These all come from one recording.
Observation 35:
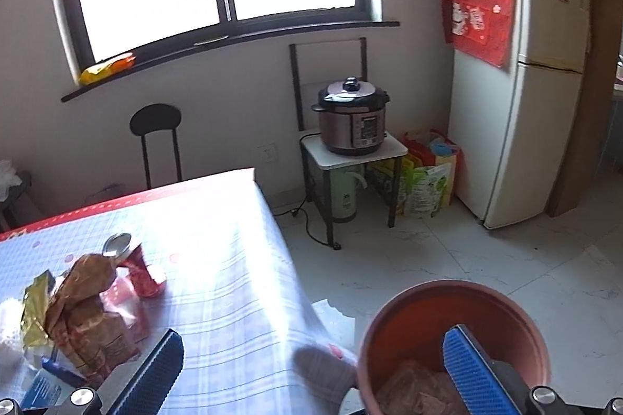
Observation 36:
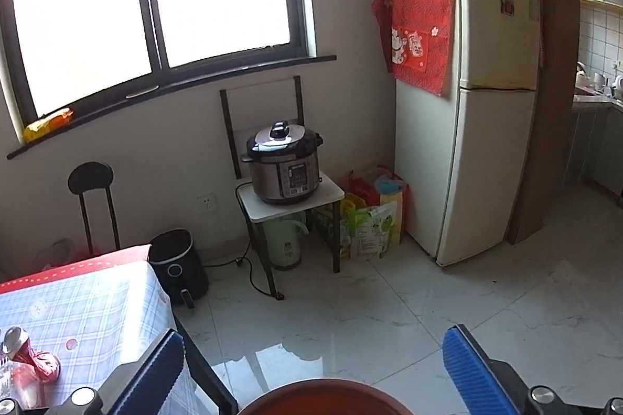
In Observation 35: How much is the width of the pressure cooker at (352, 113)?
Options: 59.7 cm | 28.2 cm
28.2 cm
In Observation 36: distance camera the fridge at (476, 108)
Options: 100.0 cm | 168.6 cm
100.0 cm
